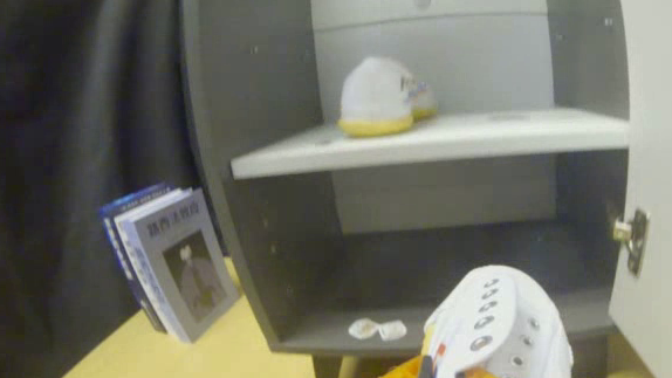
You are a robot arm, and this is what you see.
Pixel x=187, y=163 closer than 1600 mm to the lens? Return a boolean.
true
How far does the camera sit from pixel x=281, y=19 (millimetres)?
413
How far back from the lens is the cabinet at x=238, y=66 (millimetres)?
326
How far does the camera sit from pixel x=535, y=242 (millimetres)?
454
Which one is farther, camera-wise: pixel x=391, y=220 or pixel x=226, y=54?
pixel x=391, y=220
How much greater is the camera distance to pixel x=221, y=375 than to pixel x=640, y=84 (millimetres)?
269
